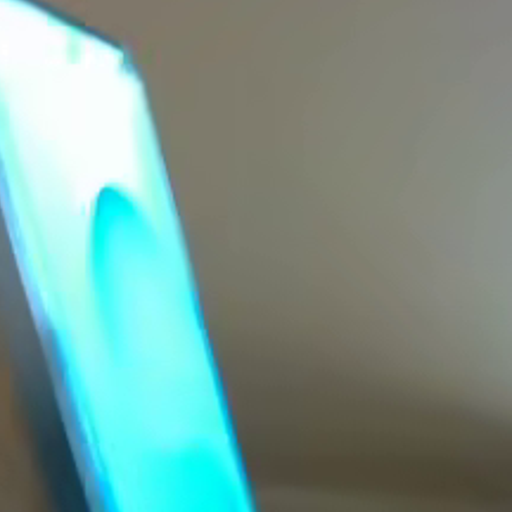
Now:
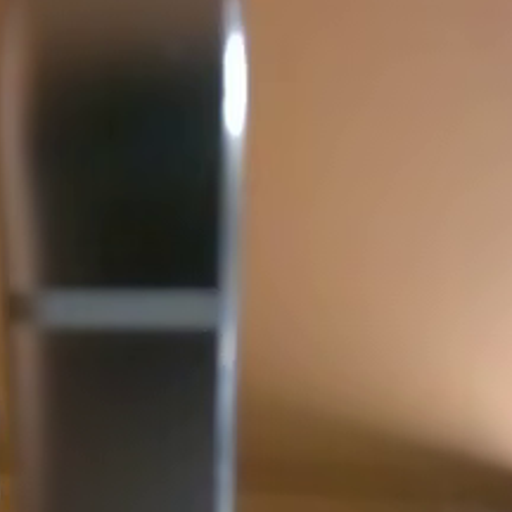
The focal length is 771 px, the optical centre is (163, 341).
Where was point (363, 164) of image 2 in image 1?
out of view
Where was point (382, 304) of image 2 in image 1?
out of view
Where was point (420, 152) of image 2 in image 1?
out of view
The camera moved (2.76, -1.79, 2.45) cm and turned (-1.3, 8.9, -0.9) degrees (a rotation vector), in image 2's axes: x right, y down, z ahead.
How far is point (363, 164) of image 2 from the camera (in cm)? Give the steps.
In image 1: out of view, so can't triangulate
Estimated depth ≈ 49.1 cm
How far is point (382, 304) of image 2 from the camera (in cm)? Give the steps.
In image 1: out of view, so can't triangulate
Estimated depth ≈ 63.5 cm
